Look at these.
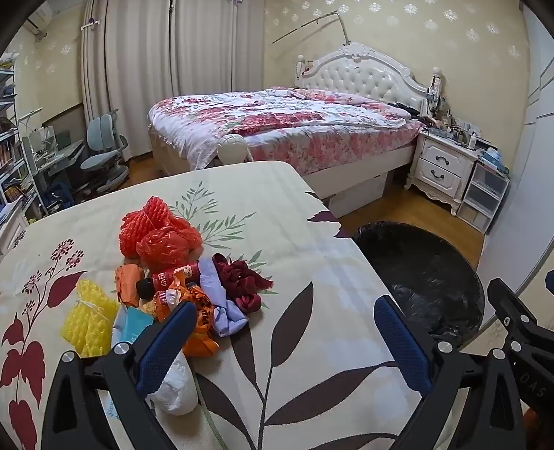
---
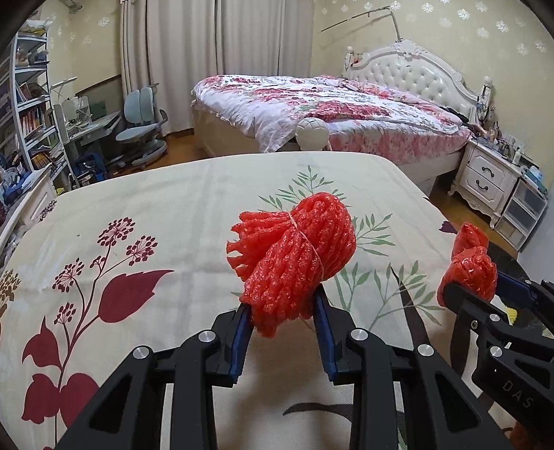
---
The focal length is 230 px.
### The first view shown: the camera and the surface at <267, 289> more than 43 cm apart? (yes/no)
No

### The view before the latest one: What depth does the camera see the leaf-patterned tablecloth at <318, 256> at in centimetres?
25 cm

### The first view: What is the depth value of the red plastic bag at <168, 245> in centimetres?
20 cm

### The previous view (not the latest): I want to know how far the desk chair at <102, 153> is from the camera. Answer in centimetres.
174 cm

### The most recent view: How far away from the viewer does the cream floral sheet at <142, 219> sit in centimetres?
24 cm

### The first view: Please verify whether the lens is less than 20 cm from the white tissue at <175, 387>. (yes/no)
Yes

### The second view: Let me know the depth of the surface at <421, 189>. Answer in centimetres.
126 cm

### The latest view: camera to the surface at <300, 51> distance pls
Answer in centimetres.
245 cm

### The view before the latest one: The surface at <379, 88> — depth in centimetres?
180 cm

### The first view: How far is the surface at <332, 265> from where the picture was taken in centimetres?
23 cm

